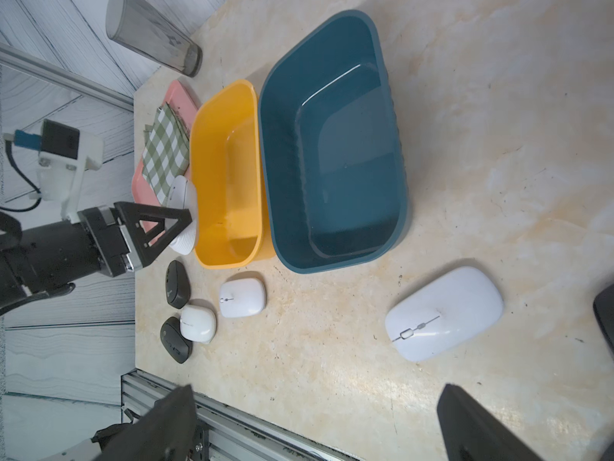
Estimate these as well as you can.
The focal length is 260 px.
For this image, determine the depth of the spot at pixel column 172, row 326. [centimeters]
53 centimeters.
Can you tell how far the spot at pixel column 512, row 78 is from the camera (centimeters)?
The depth is 23 centimeters.
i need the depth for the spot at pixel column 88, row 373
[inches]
Approximately 26 inches.
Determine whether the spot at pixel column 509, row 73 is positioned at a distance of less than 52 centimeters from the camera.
Yes
